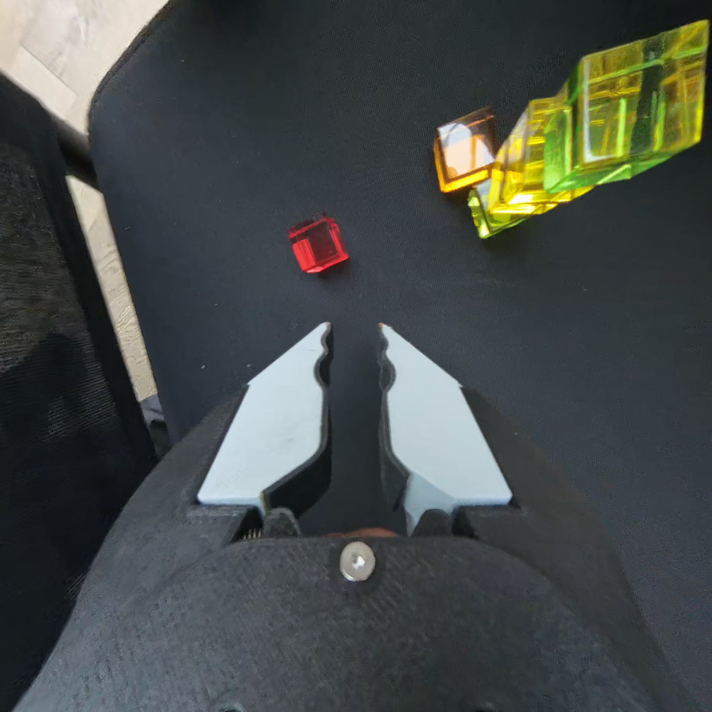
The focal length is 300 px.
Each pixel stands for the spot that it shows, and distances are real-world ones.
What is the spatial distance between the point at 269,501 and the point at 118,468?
20.1 cm

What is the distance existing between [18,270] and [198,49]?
16.2 centimetres

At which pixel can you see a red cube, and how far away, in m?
[319, 243], 0.170 m

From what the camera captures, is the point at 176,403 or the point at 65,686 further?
the point at 176,403

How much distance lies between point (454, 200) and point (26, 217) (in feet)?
0.828

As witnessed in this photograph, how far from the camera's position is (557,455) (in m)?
0.183

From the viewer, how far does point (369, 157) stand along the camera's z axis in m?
0.172

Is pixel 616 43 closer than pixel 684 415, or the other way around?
pixel 616 43

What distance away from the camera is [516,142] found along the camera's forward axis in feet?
0.354

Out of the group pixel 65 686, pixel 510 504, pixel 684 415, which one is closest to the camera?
pixel 65 686

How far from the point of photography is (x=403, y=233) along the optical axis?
178mm

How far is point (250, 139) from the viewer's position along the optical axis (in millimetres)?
181

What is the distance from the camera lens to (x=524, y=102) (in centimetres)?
15.4

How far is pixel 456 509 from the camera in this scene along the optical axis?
62 millimetres

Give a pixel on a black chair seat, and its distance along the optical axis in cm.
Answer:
(501, 385), 18.3 cm

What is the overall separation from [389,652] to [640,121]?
4.79 inches

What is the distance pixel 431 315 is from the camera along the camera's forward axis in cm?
18.4

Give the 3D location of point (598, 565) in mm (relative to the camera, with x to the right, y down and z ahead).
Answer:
(43, 37, 53)

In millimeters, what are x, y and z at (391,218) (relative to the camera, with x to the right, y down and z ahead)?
(21, -82, 177)

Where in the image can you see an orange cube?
(464,150)
